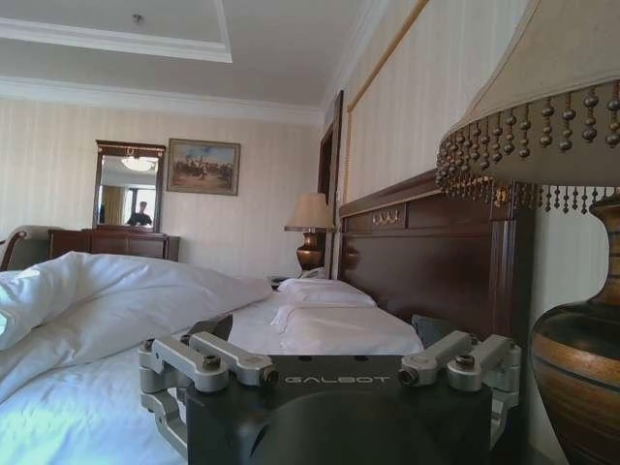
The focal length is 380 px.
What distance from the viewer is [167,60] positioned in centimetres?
342.8

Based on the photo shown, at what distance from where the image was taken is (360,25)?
262.4 centimetres

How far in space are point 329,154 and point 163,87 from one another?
193.7cm

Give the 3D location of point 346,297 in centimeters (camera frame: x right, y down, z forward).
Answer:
(19.4, 29.7, 181.9)

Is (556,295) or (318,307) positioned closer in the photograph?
(556,295)

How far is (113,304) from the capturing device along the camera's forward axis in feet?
3.782

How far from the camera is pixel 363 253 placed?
2139 mm

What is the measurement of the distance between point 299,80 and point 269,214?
1.482m

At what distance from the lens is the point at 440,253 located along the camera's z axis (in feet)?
3.981

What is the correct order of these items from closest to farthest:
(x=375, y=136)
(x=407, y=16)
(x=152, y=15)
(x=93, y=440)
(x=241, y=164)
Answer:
(x=93, y=440) < (x=407, y=16) < (x=375, y=136) < (x=152, y=15) < (x=241, y=164)

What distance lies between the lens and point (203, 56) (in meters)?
3.344

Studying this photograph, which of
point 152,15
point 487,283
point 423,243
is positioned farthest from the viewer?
point 152,15

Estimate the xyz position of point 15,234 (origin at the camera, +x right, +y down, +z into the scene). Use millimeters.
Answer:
(-2604, -9, 3376)

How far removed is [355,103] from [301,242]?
6.462ft

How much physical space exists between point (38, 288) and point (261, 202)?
3.480 meters

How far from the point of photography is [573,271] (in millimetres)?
744

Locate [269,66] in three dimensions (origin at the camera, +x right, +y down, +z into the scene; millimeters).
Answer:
(-327, -1539, 3429)

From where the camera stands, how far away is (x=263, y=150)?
14.336 feet

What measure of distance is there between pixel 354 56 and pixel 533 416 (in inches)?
108.48

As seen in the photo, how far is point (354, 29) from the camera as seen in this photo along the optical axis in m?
2.748

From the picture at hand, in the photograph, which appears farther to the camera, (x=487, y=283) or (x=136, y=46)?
(x=136, y=46)

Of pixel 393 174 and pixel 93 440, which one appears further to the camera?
pixel 393 174

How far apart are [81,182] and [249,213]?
185.3cm
